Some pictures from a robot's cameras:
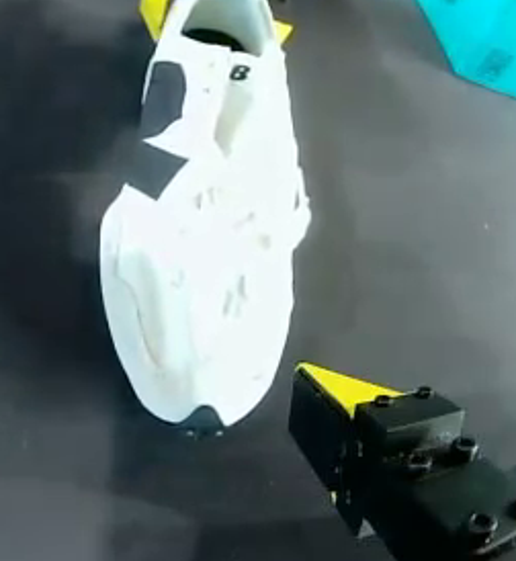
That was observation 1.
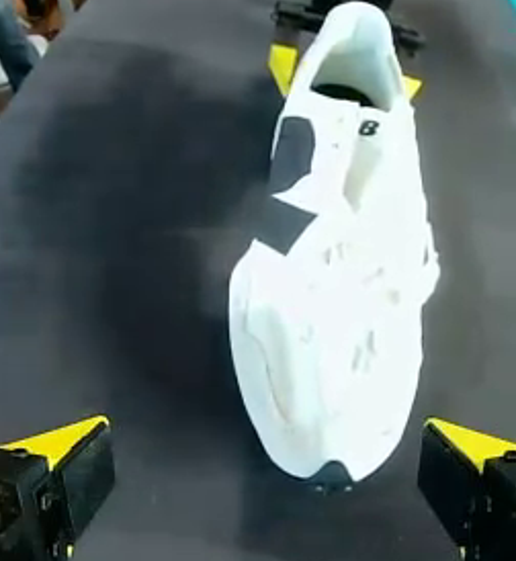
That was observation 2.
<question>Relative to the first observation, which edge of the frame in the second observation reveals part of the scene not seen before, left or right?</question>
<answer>Left</answer>
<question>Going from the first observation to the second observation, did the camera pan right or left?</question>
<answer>Left</answer>
